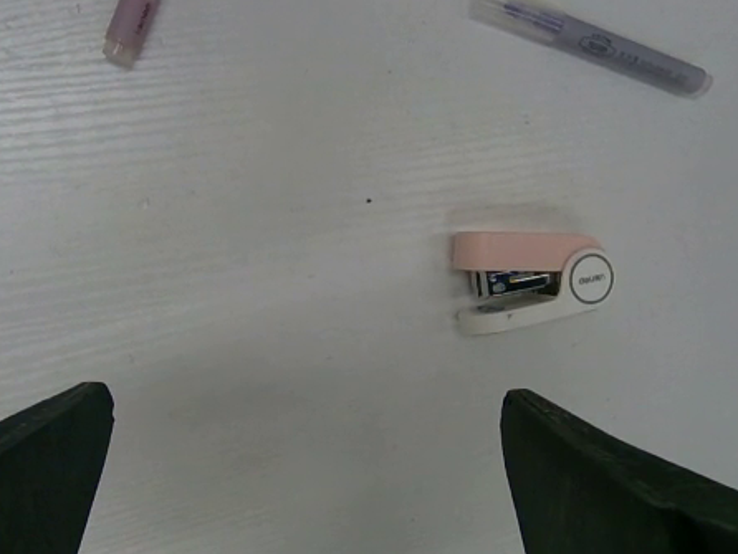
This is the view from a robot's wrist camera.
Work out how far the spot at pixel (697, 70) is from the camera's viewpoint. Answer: about 30.7 centimetres
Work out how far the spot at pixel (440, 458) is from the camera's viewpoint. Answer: about 28.5 centimetres
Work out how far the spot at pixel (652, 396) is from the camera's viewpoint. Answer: about 31.8 centimetres
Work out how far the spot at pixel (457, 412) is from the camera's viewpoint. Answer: about 28.6 centimetres
